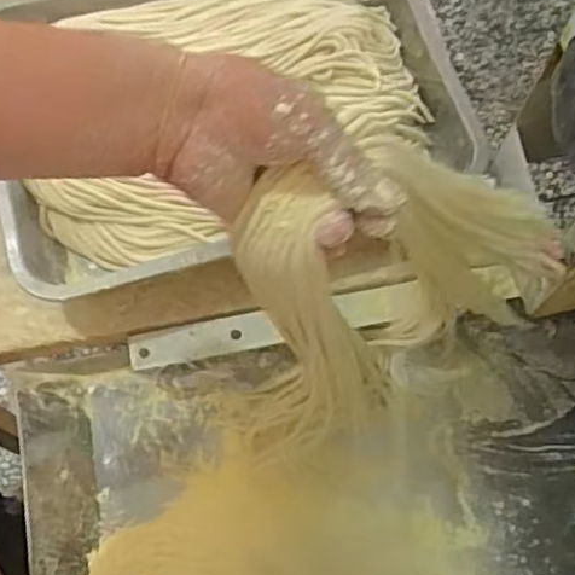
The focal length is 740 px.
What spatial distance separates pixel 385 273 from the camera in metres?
0.641

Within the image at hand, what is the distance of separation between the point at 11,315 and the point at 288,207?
35.9cm

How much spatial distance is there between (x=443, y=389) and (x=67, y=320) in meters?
0.336

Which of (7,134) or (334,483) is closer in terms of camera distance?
(7,134)

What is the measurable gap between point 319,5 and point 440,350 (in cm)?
32.9

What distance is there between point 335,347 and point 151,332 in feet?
0.693

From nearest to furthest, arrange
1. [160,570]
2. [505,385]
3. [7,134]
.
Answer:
[7,134], [160,570], [505,385]

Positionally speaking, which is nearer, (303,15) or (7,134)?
(7,134)

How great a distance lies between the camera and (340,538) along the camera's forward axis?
62.0 cm

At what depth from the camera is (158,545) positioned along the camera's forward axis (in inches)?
24.14

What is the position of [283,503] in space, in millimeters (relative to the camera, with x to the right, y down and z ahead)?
(-4, 185, 630)

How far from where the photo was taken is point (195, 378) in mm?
667

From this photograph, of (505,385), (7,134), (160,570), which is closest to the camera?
(7,134)

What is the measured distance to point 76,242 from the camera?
0.634m

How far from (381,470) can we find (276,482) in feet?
0.303

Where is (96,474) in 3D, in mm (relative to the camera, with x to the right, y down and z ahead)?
(-164, 160, 631)

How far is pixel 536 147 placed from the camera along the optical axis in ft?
1.983

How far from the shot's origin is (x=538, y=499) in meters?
0.639

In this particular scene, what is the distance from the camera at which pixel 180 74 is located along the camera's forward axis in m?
0.317

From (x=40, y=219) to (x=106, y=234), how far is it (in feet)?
0.187

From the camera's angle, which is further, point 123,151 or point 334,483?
point 334,483

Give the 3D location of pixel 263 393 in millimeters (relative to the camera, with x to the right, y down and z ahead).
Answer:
(-21, 94, 659)

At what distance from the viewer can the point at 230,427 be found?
0.654 m
